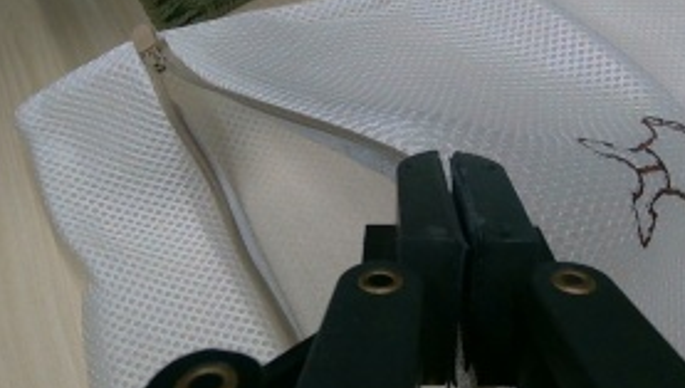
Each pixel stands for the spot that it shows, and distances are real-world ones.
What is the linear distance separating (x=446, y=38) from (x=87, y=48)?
0.709 feet

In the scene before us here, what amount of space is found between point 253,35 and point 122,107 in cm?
7.5

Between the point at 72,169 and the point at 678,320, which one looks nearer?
the point at 678,320

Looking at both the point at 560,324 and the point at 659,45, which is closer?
the point at 560,324

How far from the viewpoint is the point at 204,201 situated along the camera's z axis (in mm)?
261

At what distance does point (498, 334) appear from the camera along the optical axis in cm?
8.0

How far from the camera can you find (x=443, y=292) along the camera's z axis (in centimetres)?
8.1

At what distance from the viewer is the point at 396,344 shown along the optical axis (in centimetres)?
6.2

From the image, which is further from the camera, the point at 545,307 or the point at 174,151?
the point at 174,151

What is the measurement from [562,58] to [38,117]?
265mm

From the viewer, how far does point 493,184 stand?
0.318 feet

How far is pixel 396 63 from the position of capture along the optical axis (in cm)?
27.7

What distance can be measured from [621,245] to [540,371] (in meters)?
0.156

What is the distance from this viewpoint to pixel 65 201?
27.2 cm

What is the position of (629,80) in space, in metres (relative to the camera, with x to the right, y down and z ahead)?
(0.138, -0.055, 0.242)

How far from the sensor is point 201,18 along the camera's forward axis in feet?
1.043

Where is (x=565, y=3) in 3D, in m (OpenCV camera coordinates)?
(0.123, -0.105, 0.280)
